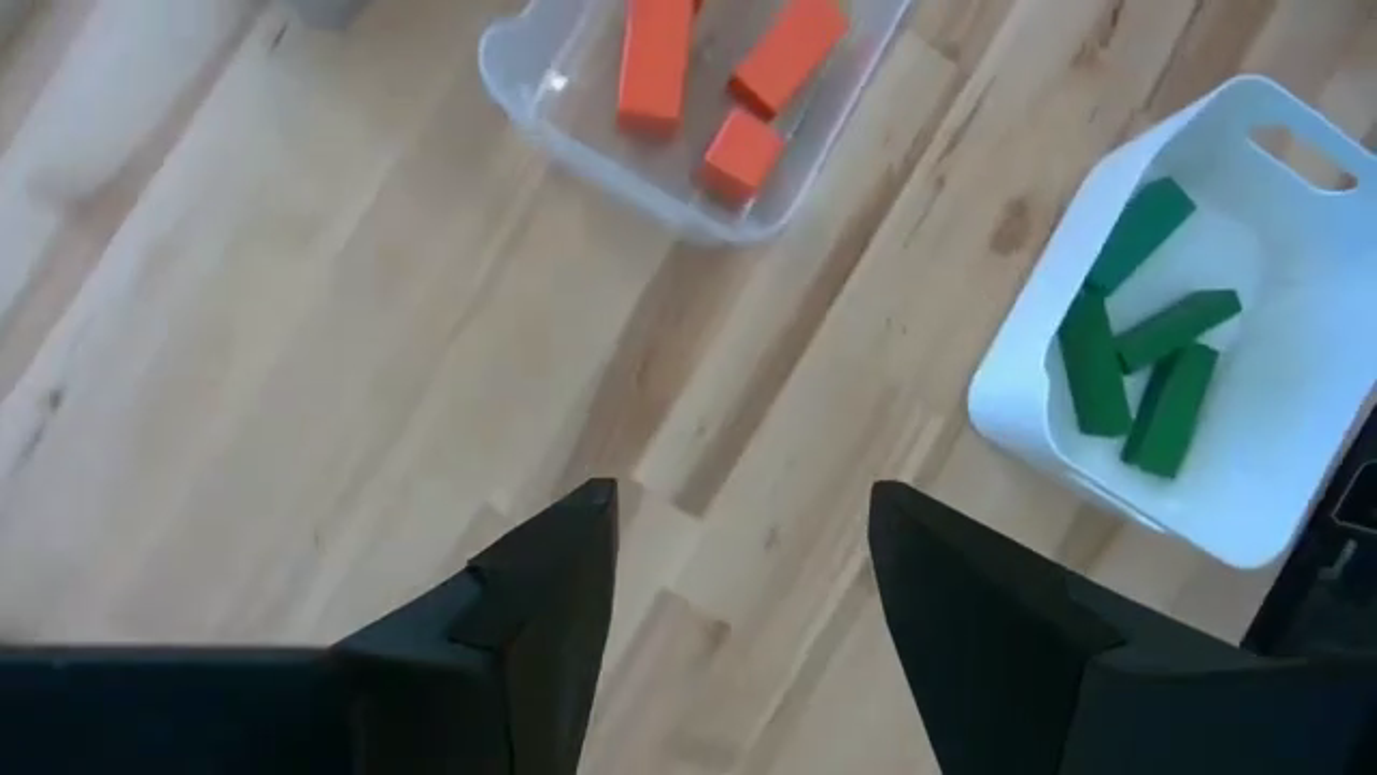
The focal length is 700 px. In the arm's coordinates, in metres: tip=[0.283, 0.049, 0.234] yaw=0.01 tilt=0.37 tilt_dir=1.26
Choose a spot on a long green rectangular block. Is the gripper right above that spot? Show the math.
Long green rectangular block: at (1177, 386)
Spot straight below the gripper: (655, 432)
Offset right in the picture ≈ 0.280 m
Offset up in the picture ≈ 0.024 m
Picture right, in the arm's axes = (cos(yaw), sin(yaw)) = (cos(0.01), sin(0.01)) = (1.000, 0.010)
Picture up, in the arm's axes = (-sin(yaw), cos(yaw)) = (-0.010, 1.000)
Move = offset right * picture right + offset up * picture up = 0.280 * (1.000, 0.010) + 0.024 * (-0.010, 1.000) = (0.280, 0.027) m
New position = tip + move = (0.283, 0.049) + (0.280, 0.027) = (0.563, 0.076) m
Distance to move = sqrt(0.280^2 + 0.027^2) = 0.281 m
Lined up (within 0.02 m)? 0.281 >= 0.02, so no
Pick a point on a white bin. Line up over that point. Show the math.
White bin: at (1274, 240)
Spot straight below the gripper: (655, 432)
Offset right in the picture ≈ 0.338 m
Offset up in the picture ≈ 0.105 m
Picture right, in the arm's axes = (cos(yaw), sin(yaw)) = (cos(0.01), sin(0.01)) = (1.000, 0.010)
Picture up, in the arm's axes = (-sin(yaw), cos(yaw)) = (-0.010, 1.000)
Move = offset right * picture right + offset up * picture up = 0.338 * (1.000, 0.010) + 0.105 * (-0.010, 1.000) = (0.337, 0.108) m
New position = tip + move = (0.283, 0.049) + (0.337, 0.108) = (0.620, 0.157) m
Distance to move = sqrt(0.337^2 + 0.108^2) = 0.354 m
Already lined up (within 0.02 m)? 0.354 >= 0.02, so no
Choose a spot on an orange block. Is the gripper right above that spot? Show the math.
Orange block: at (657, 41)
Spot straight below the gripper: (655, 432)
Offset right in the picture ≈ -0.002 m
Offset up in the picture ≈ 0.180 m
Picture right, in the arm's axes = (cos(yaw), sin(yaw)) = (cos(0.01), sin(0.01)) = (1.000, 0.010)
Picture up, in the arm's axes = (-sin(yaw), cos(yaw)) = (-0.010, 1.000)
Move = offset right * picture right + offset up * picture up = -0.002 * (1.000, 0.010) + 0.180 * (-0.010, 1.000) = (-0.004, 0.180) m
New position = tip + move = (0.283, 0.049) + (-0.004, 0.180) = (0.279, 0.229) m
Distance to move = sqrt((-0.004)^2 + 0.180^2) = 0.180 m
Lined up (within 0.02 m)? 0.180 >= 0.02, so no
